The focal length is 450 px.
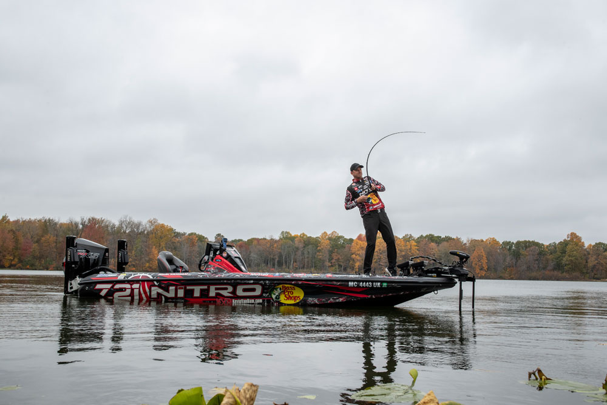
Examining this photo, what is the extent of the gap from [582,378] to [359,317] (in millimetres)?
3820

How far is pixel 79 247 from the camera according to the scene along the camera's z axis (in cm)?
1001

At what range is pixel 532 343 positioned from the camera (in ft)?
15.3

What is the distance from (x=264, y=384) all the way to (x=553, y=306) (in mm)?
9473

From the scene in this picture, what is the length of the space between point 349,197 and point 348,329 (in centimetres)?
372

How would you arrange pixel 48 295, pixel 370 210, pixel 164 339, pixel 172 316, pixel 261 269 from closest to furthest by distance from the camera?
pixel 164 339 → pixel 172 316 → pixel 370 210 → pixel 48 295 → pixel 261 269

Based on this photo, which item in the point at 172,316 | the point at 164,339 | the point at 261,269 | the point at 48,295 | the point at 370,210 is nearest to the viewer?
the point at 164,339

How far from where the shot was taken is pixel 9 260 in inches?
2692

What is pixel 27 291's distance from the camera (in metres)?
11.8

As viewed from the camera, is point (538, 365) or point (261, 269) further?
point (261, 269)

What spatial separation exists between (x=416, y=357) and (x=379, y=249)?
45.3 meters

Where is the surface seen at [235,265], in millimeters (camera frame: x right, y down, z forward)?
(-1440, 1343, 9516)

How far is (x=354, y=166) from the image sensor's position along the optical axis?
879cm

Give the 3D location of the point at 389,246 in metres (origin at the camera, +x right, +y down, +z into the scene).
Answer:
(1.70, 0.87, 8.79)

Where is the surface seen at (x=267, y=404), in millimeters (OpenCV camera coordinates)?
(-195, 1112, 2461)

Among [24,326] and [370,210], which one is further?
[370,210]

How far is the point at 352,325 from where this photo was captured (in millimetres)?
5887

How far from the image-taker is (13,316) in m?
6.23

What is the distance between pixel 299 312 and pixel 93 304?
399 cm

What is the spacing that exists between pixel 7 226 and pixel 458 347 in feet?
297

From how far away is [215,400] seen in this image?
3.60ft

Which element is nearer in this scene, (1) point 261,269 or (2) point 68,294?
(2) point 68,294

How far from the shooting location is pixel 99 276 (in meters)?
9.56
